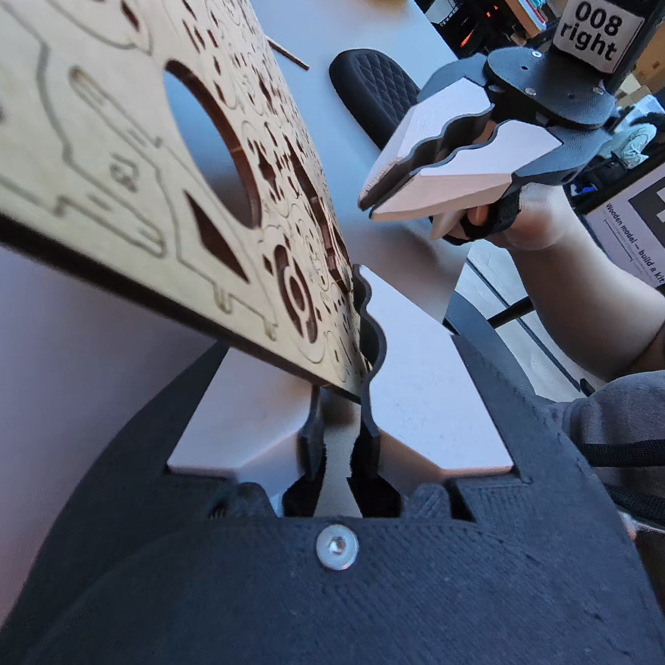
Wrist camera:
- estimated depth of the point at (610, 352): 32 centimeters.
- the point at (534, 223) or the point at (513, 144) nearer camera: The point at (513, 144).
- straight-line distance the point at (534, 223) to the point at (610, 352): 19 centimeters.
